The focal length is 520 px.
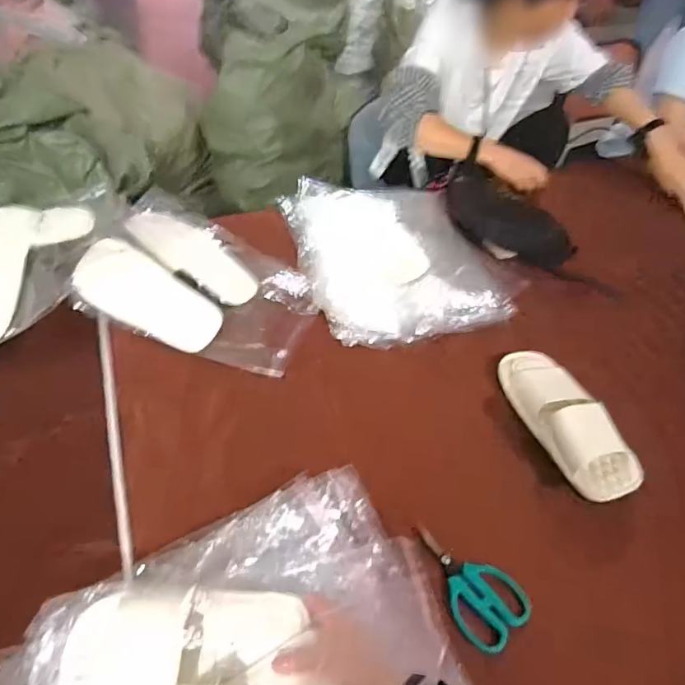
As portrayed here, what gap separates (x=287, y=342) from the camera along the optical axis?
32.32 inches

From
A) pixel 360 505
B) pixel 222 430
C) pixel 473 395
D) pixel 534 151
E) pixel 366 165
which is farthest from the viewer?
pixel 366 165

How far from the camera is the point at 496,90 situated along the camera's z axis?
1.272 metres

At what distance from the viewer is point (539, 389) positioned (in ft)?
2.463

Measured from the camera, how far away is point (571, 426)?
700mm

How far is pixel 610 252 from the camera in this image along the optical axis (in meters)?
1.080

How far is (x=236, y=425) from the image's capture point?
0.721 metres

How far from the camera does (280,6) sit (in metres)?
2.439

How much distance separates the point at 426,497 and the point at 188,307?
452mm

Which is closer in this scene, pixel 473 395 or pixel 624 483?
pixel 624 483

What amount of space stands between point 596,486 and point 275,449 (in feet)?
1.370

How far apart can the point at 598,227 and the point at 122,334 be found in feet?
3.233

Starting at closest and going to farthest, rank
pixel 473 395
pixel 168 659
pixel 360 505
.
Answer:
pixel 168 659
pixel 360 505
pixel 473 395

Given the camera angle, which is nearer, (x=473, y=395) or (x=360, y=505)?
(x=360, y=505)

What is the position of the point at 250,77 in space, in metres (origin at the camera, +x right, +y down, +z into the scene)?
(-0.296, -0.854, 1.674)

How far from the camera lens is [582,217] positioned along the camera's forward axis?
1155 millimetres

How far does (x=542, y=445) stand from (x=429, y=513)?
18.8 cm

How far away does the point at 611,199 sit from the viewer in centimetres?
120.8

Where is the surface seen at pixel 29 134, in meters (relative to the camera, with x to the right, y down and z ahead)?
(-0.902, -0.599, 1.508)

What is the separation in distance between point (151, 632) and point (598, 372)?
803mm

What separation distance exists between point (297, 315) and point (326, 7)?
2.253 meters

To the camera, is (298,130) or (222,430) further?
(298,130)

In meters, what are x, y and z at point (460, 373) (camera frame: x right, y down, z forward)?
(0.187, 0.049, 0.820)
